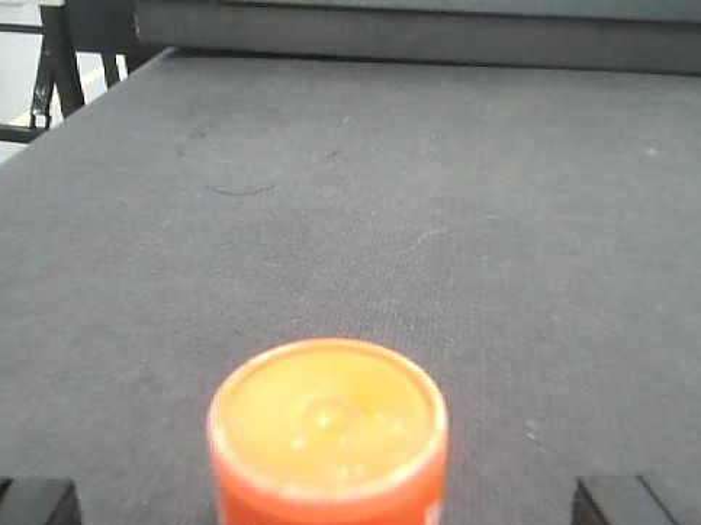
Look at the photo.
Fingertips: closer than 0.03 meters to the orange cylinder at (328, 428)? yes
